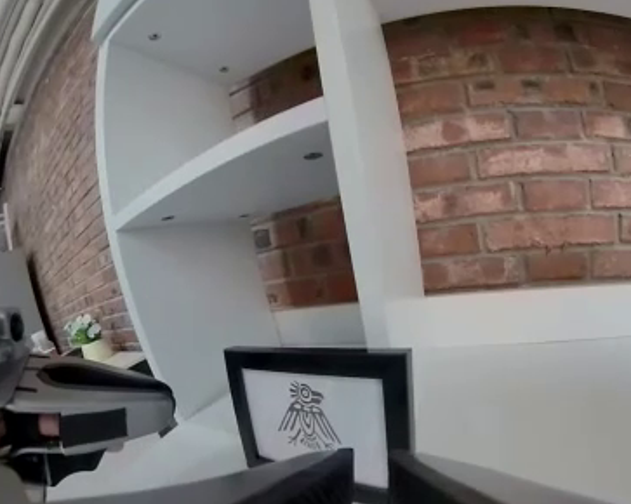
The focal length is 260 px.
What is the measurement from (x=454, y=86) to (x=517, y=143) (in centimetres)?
13.7

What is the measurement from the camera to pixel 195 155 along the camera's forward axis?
38.4cm

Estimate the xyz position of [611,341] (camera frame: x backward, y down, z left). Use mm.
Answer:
(-207, 96, -404)

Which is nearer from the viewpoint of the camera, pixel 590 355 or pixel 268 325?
pixel 590 355

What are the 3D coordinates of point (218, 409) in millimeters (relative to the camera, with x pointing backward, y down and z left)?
(-287, 187, 130)

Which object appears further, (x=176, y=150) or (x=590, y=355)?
(x=176, y=150)

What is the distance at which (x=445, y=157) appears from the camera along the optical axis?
1.298ft

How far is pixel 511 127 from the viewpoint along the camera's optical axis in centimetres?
34.4

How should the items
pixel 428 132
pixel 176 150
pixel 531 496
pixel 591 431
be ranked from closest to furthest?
pixel 531 496
pixel 591 431
pixel 176 150
pixel 428 132

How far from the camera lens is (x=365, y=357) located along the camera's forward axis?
135 mm

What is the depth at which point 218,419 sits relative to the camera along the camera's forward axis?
0.863 ft

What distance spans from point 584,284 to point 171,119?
2.223ft

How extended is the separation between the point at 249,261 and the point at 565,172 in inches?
21.12

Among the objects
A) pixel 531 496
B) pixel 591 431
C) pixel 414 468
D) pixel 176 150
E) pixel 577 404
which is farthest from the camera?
pixel 176 150

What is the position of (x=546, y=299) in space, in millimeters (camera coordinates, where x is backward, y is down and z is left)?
(-268, 48, -311)

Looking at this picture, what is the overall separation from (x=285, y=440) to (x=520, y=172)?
1.563ft

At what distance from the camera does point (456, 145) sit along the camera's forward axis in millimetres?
386

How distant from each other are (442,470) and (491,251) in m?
0.400

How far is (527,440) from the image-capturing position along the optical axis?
5.02 inches

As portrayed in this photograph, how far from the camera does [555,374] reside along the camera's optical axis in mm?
192

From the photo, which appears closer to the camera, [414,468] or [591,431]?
[414,468]

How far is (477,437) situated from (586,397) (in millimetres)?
130

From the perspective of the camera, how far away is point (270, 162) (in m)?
0.202
